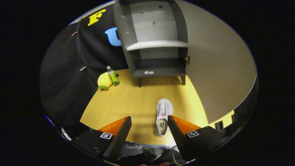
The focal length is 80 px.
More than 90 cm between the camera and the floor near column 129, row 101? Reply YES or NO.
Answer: NO
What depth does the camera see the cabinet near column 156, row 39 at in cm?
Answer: 50.4 cm
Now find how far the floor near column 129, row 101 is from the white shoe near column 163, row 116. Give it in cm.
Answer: 26.1 cm
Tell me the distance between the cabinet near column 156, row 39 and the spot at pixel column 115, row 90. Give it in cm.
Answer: 60.3 cm
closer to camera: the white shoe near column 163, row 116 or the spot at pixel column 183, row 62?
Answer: the white shoe near column 163, row 116
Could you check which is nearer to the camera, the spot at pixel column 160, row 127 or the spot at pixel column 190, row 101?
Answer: the spot at pixel column 160, row 127
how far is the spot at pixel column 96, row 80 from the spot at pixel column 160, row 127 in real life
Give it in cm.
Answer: 102.5 cm
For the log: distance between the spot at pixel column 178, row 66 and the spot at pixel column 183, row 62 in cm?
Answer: 5.3 cm
